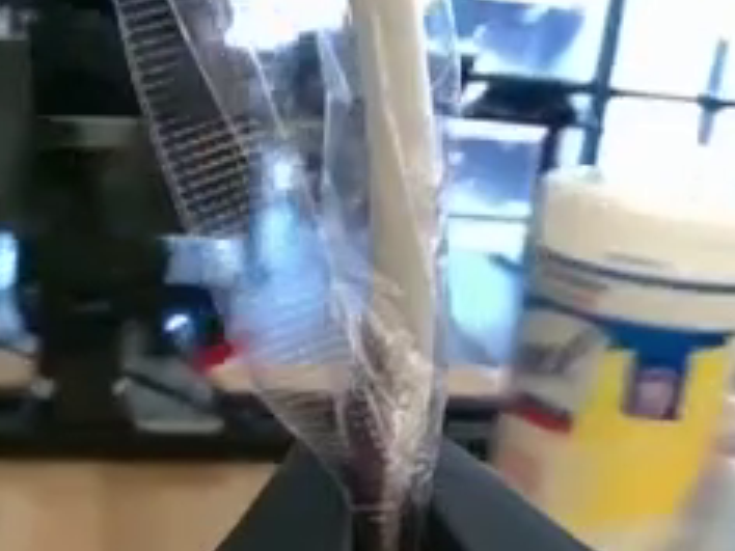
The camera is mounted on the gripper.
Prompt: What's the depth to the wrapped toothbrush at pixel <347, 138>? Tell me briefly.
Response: The depth of the wrapped toothbrush at pixel <347, 138> is 0.108 m.

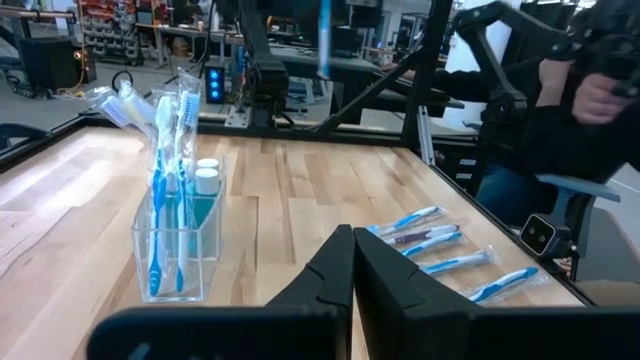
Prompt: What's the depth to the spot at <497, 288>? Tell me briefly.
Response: The depth of the spot at <497, 288> is 0.367 m.

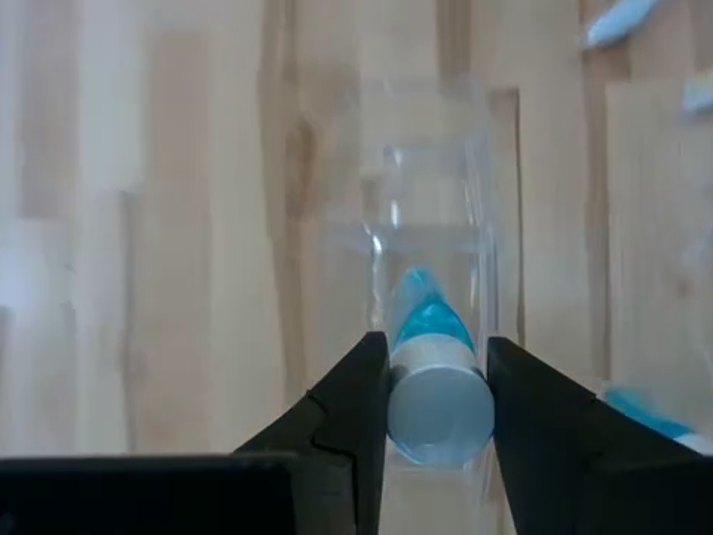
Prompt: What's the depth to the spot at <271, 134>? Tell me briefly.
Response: The depth of the spot at <271, 134> is 0.283 m.

